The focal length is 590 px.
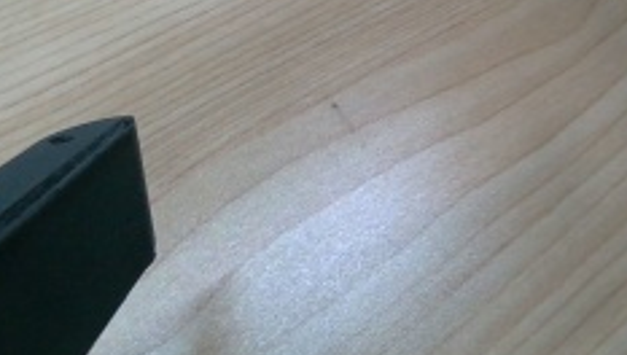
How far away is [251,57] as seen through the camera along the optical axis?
0.519 ft

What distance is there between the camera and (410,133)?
147 millimetres

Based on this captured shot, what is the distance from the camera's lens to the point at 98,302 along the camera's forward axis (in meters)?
0.085

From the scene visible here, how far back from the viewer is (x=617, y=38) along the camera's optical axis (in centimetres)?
15.8

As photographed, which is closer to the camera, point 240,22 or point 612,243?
point 612,243

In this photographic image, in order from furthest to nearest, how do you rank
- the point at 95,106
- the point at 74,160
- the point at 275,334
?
the point at 95,106
the point at 275,334
the point at 74,160

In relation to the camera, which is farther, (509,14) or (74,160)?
(509,14)

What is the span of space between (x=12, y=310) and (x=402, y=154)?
9.6cm

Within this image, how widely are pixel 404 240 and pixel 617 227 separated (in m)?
0.053

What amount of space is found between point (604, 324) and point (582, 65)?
0.072 m

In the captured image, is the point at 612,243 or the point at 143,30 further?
the point at 143,30

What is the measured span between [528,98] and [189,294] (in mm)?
98

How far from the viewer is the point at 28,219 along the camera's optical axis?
70 mm

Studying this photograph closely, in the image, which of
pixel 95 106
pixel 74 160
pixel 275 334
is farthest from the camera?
pixel 95 106

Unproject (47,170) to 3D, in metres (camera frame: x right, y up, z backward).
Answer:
(-0.032, 0.001, -0.077)

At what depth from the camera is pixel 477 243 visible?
0.442ft

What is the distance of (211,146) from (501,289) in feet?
0.253

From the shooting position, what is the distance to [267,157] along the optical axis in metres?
0.146

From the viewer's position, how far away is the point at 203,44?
16.1 cm

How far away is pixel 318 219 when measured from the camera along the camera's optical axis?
0.139 meters

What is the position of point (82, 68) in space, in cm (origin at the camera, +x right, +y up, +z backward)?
(-5.8, 2.8, -15.8)

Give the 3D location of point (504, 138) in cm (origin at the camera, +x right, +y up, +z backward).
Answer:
(5.0, 1.0, -14.6)

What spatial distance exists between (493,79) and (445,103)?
0.016 meters
